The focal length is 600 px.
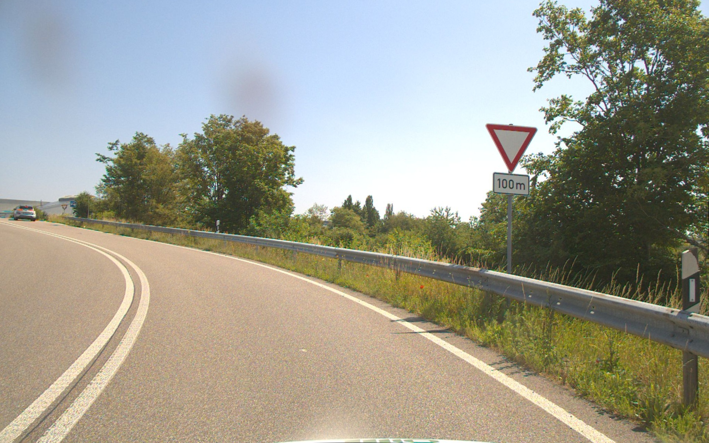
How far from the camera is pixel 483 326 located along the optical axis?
8.06 m

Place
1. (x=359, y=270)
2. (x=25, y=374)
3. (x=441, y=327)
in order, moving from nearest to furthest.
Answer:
(x=25, y=374) < (x=441, y=327) < (x=359, y=270)

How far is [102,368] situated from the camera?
615cm

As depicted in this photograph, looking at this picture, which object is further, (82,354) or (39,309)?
(39,309)

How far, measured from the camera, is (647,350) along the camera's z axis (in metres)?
6.25

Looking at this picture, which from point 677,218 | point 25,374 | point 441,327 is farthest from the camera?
point 677,218

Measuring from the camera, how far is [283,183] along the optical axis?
37.3m

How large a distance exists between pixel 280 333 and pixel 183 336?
1.27m

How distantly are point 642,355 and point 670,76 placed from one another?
6.07 meters

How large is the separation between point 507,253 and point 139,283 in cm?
838

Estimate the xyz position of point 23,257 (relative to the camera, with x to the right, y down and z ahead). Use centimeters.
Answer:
(-1162, 131, 2060)

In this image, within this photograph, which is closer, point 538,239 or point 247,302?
point 247,302

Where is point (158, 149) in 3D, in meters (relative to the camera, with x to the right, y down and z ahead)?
(-18.19, -5.91, 53.79)

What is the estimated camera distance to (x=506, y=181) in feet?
30.3

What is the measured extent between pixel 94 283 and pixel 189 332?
261 inches

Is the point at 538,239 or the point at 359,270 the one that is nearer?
the point at 538,239

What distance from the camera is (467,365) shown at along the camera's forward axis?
6349 mm

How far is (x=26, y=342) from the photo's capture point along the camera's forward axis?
7.40m

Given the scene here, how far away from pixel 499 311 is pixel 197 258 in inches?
611

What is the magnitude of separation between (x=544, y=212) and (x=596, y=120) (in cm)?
196

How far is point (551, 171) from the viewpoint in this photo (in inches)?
450

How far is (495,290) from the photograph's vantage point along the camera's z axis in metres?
8.83

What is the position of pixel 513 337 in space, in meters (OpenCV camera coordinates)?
(1.77, 1.33, 6.92)
